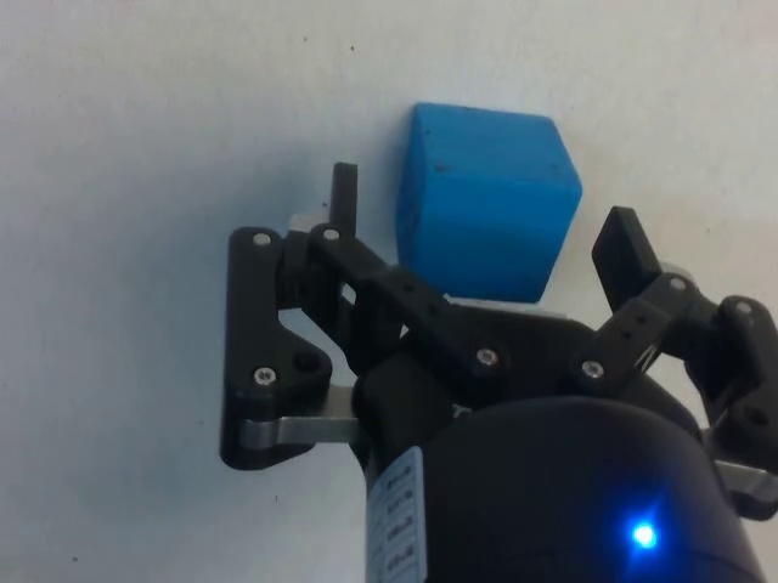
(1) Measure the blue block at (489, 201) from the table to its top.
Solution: 5.2 centimetres
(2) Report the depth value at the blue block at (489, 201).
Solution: 23.4 centimetres
